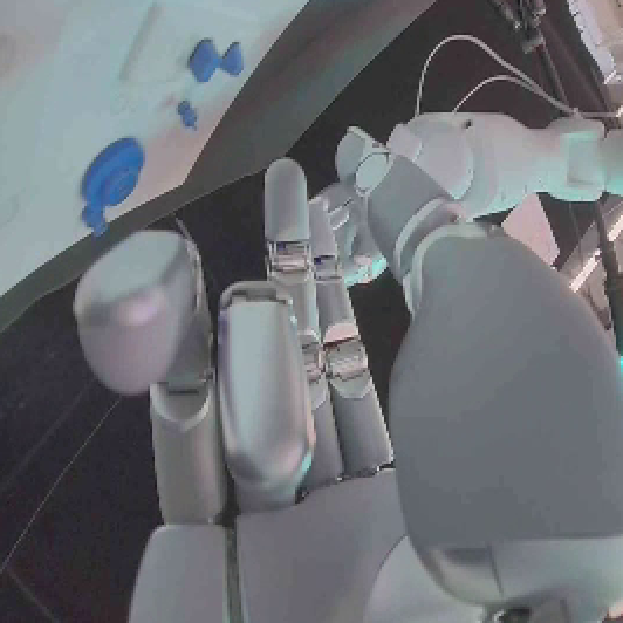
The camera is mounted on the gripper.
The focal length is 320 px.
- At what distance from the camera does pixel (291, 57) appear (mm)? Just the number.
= 351
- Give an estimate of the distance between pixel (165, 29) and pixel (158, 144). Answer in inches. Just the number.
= 5.1
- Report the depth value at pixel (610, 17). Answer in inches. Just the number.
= 62.1
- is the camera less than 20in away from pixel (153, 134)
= Yes
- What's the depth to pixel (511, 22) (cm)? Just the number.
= 46.9
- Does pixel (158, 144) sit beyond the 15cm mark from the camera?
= Yes
